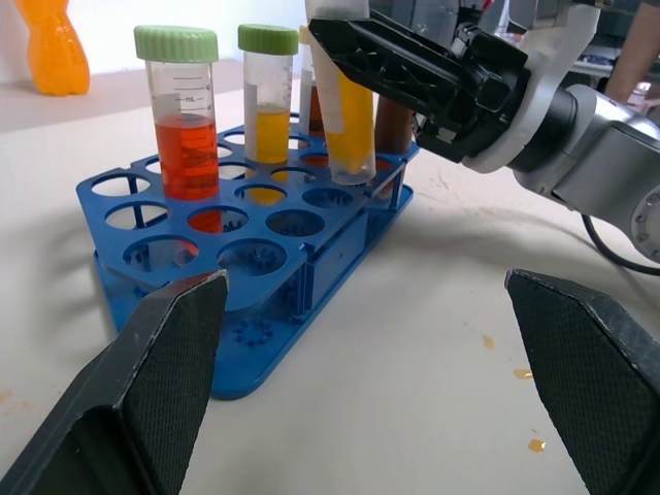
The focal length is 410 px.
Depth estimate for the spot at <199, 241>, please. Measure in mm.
172 mm

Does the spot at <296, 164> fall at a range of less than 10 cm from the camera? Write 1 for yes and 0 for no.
0

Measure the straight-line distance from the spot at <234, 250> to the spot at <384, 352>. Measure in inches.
3 in

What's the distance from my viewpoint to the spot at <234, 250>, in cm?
18 cm

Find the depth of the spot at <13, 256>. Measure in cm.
22 cm

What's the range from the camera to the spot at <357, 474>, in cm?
14 cm

